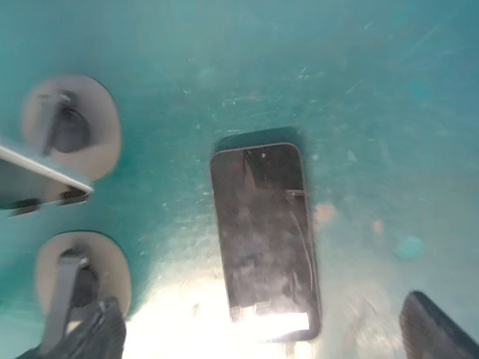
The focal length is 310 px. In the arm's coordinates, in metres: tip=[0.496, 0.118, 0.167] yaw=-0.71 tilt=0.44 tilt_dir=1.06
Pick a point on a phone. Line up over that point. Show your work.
Phone: pixel (264, 234)
Going straight down, the gripper lands at: (271, 197)
Offset right in the image ≈ -0.006 m
Offset up in the image ≈ -0.028 m
Image right, in the arm's axes = (cos(yaw), sin(yaw)) = (cos(-0.71), sin(-0.71)) = (0.758, -0.652)
Image up, in the arm's axes = (-sin(yaw), cos(yaw)) = (0.652, 0.758)
Move = offset right × image right + offset up × image up = -0.006 × (0.758, -0.652) + (-0.028) × (0.652, 0.758) = (-0.023, -0.017) m
New position = tip + move = (0.496, 0.118) + (-0.023, -0.017) = (0.473, 0.101) m
Distance to move = √((-0.023)² + (-0.017)²) = 0.029 m
Lined up before the move (within 0.02 m)? 0.029 ≥ 0.02, so no
